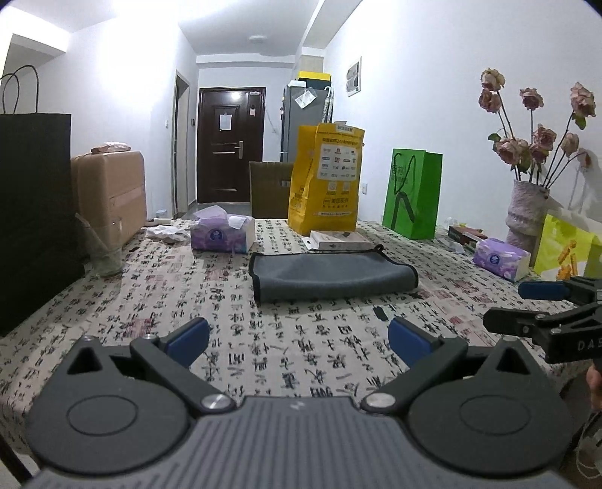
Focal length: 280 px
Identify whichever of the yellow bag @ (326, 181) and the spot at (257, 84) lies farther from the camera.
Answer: It's the spot at (257, 84).
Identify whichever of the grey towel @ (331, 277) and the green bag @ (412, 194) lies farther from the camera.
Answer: It's the green bag.
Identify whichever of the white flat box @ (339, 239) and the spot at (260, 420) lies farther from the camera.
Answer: It's the white flat box @ (339, 239).
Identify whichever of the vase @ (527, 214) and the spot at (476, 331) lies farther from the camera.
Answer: It's the vase @ (527, 214).
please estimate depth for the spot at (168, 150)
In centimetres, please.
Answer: Around 309.0 centimetres.
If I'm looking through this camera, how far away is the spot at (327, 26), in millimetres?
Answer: The depth is 2503 millimetres.
